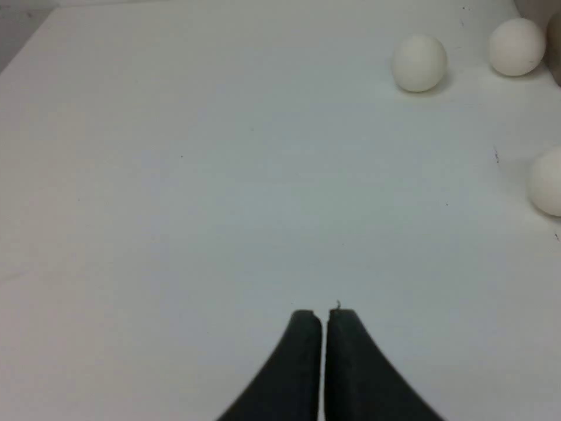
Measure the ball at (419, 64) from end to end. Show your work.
Physical size ~ 3.8 cm
Endpoints: (419, 34), (419, 91)
Size in the image = 91 - 34 = 57 px
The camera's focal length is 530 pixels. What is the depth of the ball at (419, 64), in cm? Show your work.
Distance from the camera = focal length * physical size / size in the image = 530 * 3.8 / 57 = 35.3 cm
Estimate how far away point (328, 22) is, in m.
0.466
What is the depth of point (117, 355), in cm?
24.1
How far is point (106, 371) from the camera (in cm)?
23.6
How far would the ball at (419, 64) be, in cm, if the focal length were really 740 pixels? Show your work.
Distance from the camera = focal length * physical size / size in the image = 740 * 3.8 / 57 = 49.3 cm
